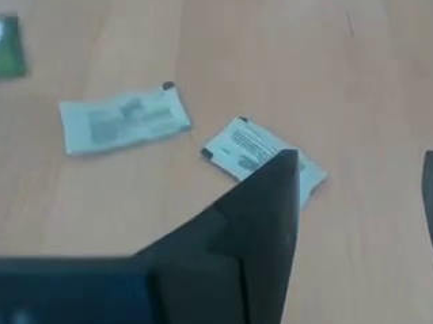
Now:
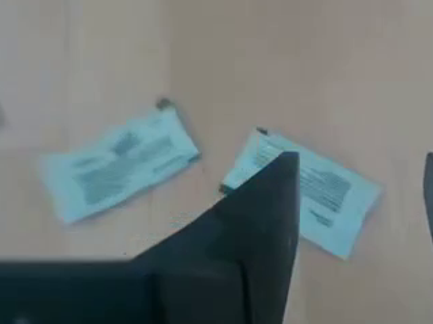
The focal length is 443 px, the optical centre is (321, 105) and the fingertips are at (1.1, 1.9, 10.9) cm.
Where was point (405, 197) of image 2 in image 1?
[343, 183]
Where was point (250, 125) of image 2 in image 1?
[234, 112]
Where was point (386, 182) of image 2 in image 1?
[330, 168]
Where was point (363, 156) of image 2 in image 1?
[316, 149]
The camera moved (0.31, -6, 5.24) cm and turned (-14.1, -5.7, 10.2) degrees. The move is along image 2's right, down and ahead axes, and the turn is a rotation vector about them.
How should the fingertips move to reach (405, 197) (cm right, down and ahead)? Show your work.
Same point in image 1: (343, 183)
Lens distortion: small
Without the rotation = (343, 183) rotated by (14.1, 5.7, -10.2) degrees = (391, 65)
Shift in y = 65 - 197 = -132 px
Pixels from centre = 65 - 105 = -40 px
Depth = (focal length · move down - pixels from centre · move ahead) / shift = (443 · (-6) - (-40) · 5.24) / (-132) = (-2658 - (-209.6)) / (-132) = -2448.4 / (-132) = 18.5 cm
Right of the camera = (x - centre x) · depth / focal length = (405 - 321) · 18.5 / 443 = 3.5 cm
Down from the camera = (y - centre y) · depth / focal length = (197 - 105) · 18.5 / 443 = 3.8 cm
Offset = (right, down, depth) - fingertips = (3.5, 3.8, 18.5) - (1.1, 1.9, 10.9) = (2.4, 1.9, 7.6) cm
Between the fingers? no
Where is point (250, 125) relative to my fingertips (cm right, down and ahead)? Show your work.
Same point in image 1: (234, 112)
Lens distortion: small
Without the rotation = (234, 112) rotated by (14.1, 5.7, -10.2) degrees = (270, 14)
Shift in y = 14 - 125 = -111 px
Pixels from centre = 14 - 105 = -91 px
Depth = (focal length · move down - pixels from centre · move ahead) / shift = (443 · (-6) - (-91) · 5.24) / (-111) = (-2658 - (-476.84)) / (-111) = -2181.16 / (-111) = 19.7 cm
Right of the camera = (x - centre x) · depth / focal length = (250 - 321) · 19.7 / 443 = -3.2 cm
Down from the camera = (y - centre y) · depth / focal length = (125 - 105) · 19.7 / 443 = 0.9 cm
Offset = (right, down, depth) - fingertips = (-3.2, 0.9, 19.7) - (1.1, 1.9, 10.9) = (-4.3, -1.0, 8.8) cm
Between the fingers? no
